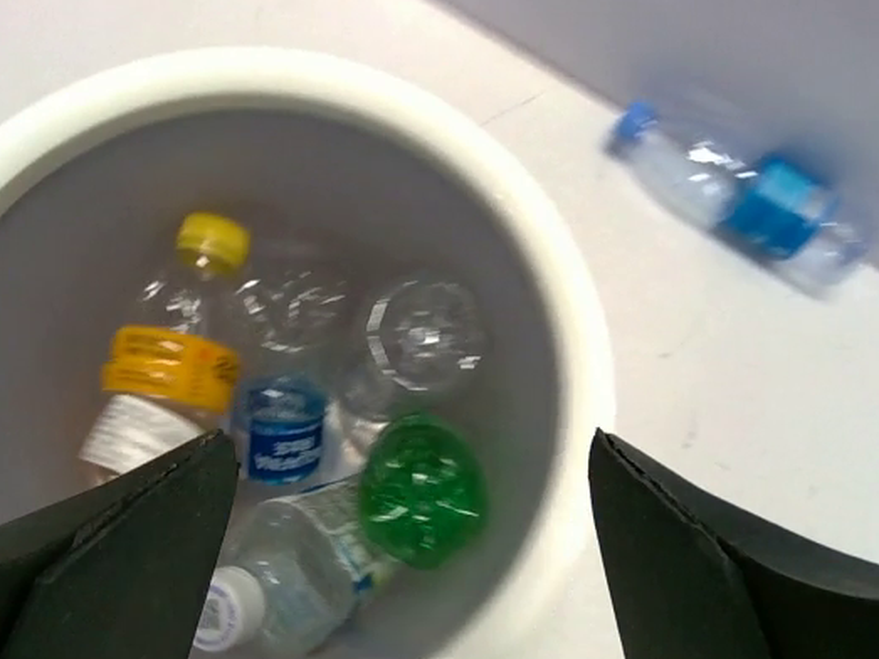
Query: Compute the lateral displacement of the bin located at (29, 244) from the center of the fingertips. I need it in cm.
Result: Left: 15.4 cm
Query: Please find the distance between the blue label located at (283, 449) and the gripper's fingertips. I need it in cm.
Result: 24.2 cm
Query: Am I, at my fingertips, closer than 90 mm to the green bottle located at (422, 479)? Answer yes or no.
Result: No
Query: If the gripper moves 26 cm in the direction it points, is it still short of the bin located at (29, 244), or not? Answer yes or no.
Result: No
